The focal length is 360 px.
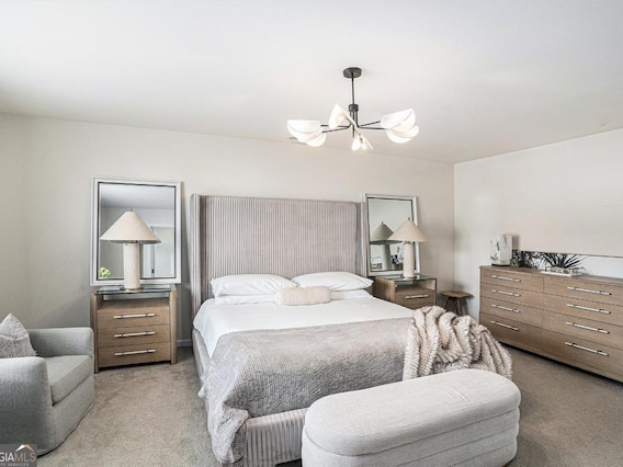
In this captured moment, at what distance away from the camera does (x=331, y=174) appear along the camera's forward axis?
470 cm

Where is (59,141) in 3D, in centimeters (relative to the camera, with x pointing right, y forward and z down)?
(-251, 365, -91)

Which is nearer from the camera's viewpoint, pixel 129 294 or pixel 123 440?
pixel 123 440

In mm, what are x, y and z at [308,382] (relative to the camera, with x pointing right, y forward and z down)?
(-14, 2042, 842)

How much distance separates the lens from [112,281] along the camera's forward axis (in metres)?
3.73

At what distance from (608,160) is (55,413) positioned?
5056 mm

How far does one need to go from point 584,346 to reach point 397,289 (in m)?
1.93

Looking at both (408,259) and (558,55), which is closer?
(558,55)

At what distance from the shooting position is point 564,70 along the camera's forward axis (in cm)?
234

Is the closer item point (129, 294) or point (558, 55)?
point (558, 55)

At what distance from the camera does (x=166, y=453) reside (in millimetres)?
2150

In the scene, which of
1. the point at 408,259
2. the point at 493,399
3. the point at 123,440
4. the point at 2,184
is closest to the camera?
the point at 493,399

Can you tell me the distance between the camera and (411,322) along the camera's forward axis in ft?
8.79

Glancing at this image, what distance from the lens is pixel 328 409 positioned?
5.73 feet

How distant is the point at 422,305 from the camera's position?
14.7 feet

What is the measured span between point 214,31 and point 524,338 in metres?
4.09

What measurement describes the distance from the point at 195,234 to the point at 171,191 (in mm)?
563

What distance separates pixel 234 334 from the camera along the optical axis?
2.48 metres

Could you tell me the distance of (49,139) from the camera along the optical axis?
3.62 meters

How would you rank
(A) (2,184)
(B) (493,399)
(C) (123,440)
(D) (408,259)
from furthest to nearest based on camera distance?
(D) (408,259) > (A) (2,184) > (C) (123,440) > (B) (493,399)

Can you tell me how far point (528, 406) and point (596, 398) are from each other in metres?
0.65

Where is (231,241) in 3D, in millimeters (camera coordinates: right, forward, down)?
(-891, 4071, 92)

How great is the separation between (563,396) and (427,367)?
5.02 feet
